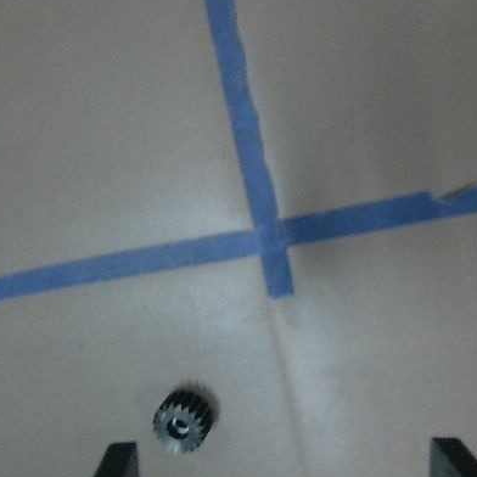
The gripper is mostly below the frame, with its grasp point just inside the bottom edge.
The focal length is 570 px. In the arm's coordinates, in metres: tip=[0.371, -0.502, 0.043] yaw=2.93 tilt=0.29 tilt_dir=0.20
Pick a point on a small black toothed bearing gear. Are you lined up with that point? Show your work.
Small black toothed bearing gear: at (184, 415)
Going straight down, the gripper lands at: (309, 379)
Gap right in the image ≈ -0.047 m
Gap up in the image ≈ -0.016 m
Image right, in the arm's axes = (cos(yaw), sin(yaw)) = (cos(2.93), sin(2.93)) = (-0.978, 0.210)
Image up, in the arm's axes = (-sin(yaw), cos(yaw)) = (-0.210, -0.978)
Move = gap right × image right + gap up × image up = -0.047 × (-0.978, 0.210) + (-0.016) × (-0.210, -0.978) = (0.049, 0.006) m
Target = tip + move = (0.371, -0.502) + (0.049, 0.006) = (0.420, -0.496) m
Distance to move = √(0.049² + 0.006²) = 0.049 m
Lined up (within 0.02 m)? 0.049 ≥ 0.02, so no
